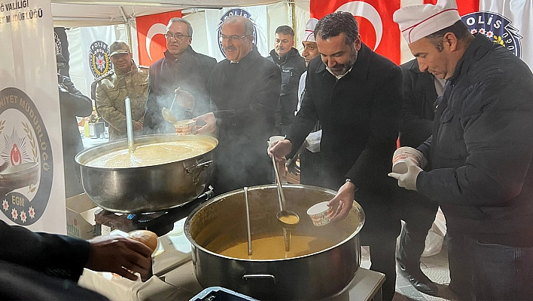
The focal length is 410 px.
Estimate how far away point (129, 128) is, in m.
1.67
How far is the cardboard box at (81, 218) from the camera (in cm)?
182.9
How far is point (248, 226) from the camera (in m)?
1.33
